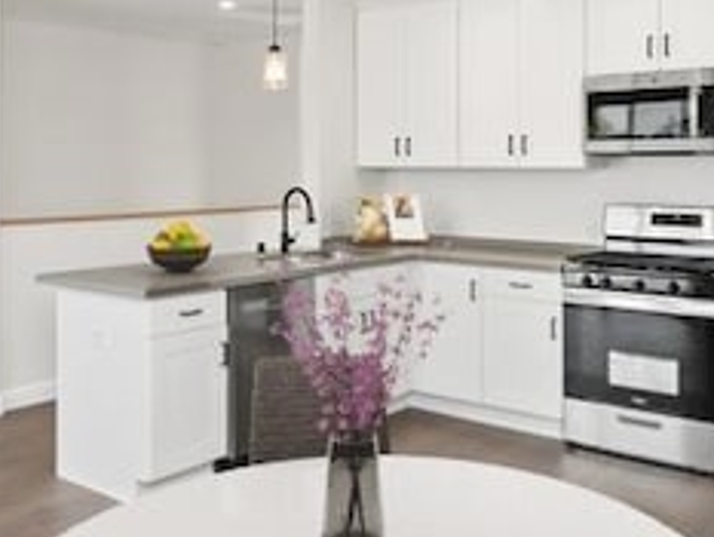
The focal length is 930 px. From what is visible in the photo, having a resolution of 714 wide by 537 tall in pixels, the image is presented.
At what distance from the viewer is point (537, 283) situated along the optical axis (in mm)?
4962

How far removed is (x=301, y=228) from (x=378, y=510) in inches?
194

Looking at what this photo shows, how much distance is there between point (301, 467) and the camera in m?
2.14

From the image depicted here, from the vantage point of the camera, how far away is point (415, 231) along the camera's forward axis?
5.80 meters

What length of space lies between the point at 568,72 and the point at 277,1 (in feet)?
6.26

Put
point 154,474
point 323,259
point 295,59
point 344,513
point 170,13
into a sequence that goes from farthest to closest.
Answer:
point 295,59 → point 170,13 → point 323,259 → point 154,474 → point 344,513

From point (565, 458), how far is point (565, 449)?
0.47 ft

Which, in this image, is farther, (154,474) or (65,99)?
(65,99)

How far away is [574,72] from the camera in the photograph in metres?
5.12

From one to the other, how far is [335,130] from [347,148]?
0.57 feet

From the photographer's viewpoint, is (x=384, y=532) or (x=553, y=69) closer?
(x=384, y=532)

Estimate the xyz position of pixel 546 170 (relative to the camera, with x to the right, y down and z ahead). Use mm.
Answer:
(1095, -594, 5505)

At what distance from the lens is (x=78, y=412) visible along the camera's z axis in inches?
166

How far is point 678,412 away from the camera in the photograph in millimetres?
4544

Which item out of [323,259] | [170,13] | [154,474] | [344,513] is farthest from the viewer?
[170,13]

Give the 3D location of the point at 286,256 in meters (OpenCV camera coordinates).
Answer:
(-0.38, -0.08, 4.94)

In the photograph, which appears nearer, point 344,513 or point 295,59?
point 344,513

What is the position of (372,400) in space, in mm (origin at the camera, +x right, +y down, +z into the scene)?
(20, 204, 1536)

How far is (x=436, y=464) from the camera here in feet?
7.17

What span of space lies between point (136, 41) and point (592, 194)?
3.93 metres

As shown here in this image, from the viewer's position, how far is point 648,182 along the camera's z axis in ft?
17.2

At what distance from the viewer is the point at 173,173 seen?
25.7 ft

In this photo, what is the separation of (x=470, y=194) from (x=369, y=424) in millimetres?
4469
